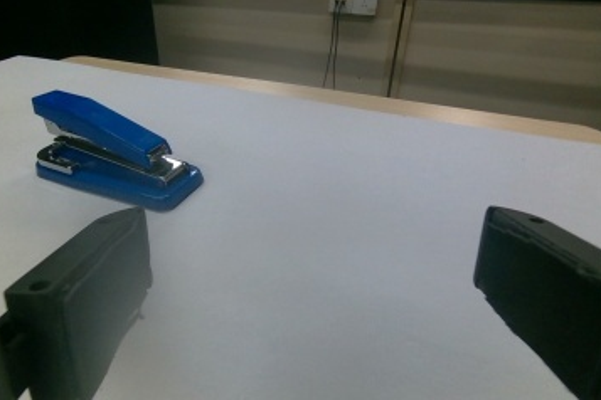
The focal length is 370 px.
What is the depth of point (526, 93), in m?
1.29
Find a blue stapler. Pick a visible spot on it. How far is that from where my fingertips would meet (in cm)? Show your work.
Where the fingertips would meet: pixel (307, 218), depth ~ 11.2 cm
Blue stapler: pixel (106, 158), depth ~ 26.4 cm
Forward = object depth - fingertip depth = 26.4 - 11.2 = 15.2 cm
Right of the fingertips ~ -13.3 cm
Down from the fingertips ~ -3.5 cm
Distance = sqrt(forward**2 + right**2 + down**2) = sqrt(15.2**2 + (-13.3)**2 + (-3.5)**2) = 20.5 cm
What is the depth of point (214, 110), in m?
0.39
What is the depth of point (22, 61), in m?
0.55
